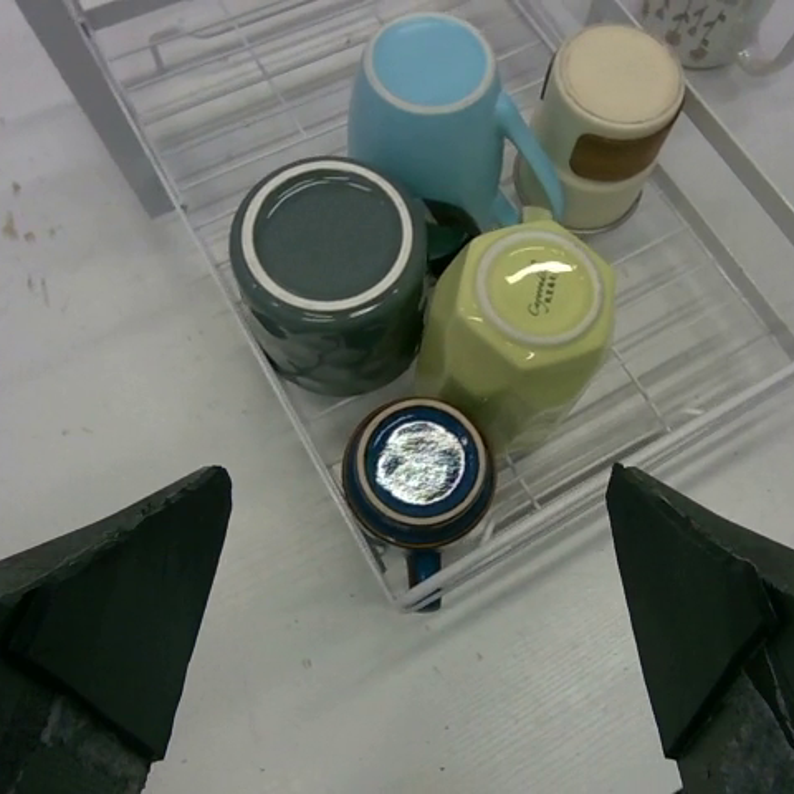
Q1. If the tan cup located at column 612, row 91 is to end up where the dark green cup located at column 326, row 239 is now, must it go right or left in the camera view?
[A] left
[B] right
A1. [A]

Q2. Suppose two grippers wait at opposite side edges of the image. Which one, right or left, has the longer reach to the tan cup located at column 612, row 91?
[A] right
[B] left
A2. [B]

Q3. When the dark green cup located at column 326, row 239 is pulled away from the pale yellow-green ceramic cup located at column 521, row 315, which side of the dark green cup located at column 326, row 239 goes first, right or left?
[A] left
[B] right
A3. [A]

